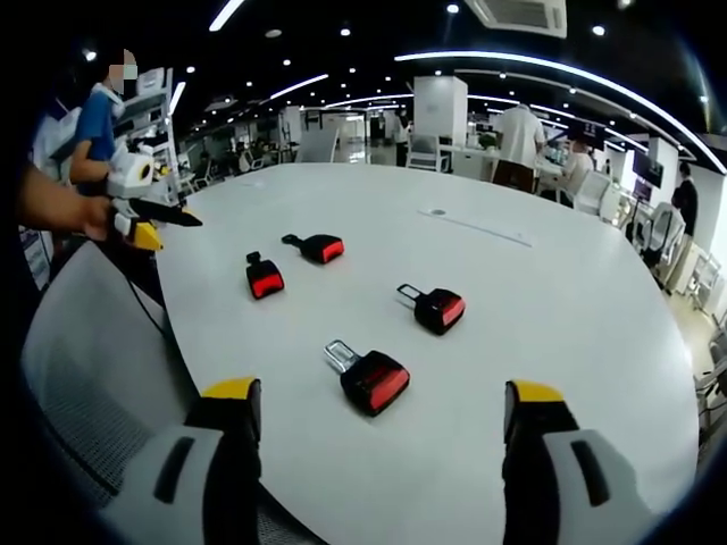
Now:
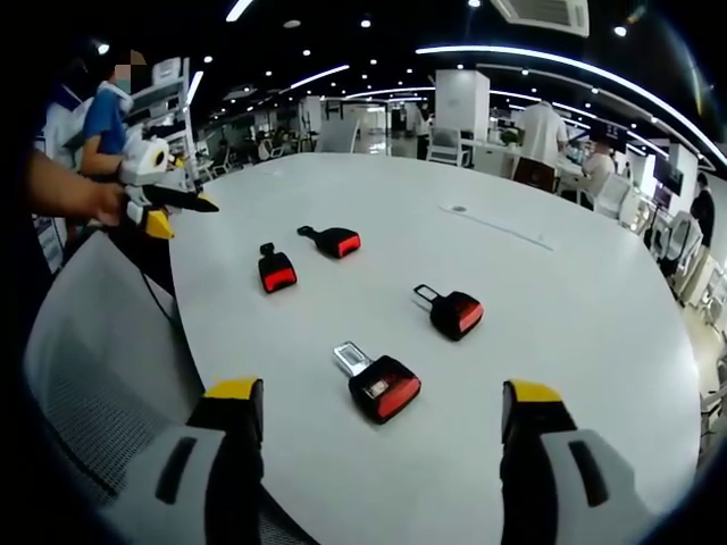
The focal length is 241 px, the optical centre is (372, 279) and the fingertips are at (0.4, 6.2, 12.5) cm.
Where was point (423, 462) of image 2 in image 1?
[417, 452]
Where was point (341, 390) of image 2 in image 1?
[333, 386]
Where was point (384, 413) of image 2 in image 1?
[376, 405]
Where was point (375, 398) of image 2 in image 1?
[367, 391]
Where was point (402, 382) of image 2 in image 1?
[391, 374]
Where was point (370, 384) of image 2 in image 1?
[362, 378]
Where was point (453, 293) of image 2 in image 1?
[435, 290]
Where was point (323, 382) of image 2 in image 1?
[315, 379]
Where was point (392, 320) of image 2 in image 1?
[377, 319]
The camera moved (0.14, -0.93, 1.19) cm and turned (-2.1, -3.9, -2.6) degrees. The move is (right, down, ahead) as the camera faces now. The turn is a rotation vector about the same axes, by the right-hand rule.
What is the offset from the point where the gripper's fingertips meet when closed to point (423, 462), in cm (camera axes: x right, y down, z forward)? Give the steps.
Same point in image 1: (417, 452)
Lens distortion: too large to triangulate
Estimated depth ≈ 14.6 cm
Right of the camera ≈ 4.0 cm
Down from the camera ≈ 14.4 cm
From the fingertips = (right, down, depth) - fingertips = (4.0, 14.4, 14.6) - (0.4, 6.2, 12.5) = (3.6, 8.2, 2.1) cm
Would closing now pinch that exact spot? no
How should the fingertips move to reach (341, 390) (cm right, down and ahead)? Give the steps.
Same point in image 1: (333, 386)
Lens distortion: small
Without the rotation = (333, 386) rotated by (2.1, 3.9, 2.6) degrees = (346, 373)
Disparity in y = 373 - 390 = -17 px
Pixels from centre = 373 - 279 = 94 px
Depth = (focal length * move down - pixels from centre * move ahead) / disparity = (241 * (-0.93) - 94 * 1.19) / (-17) = (-224.13 - 111.86) / (-17) = -335.99 / (-17) = 19.8 cm
Right of the camera ≈ -2.8 cm
Down from the camera ≈ 9.9 cm
From the fingertips = (right, down, depth) - fingertips = (-2.8, 9.9, 19.8) - (0.4, 6.2, 12.5) = (-3.2, 3.7, 7.3) cm
Would closing now pinch that exact spot? no
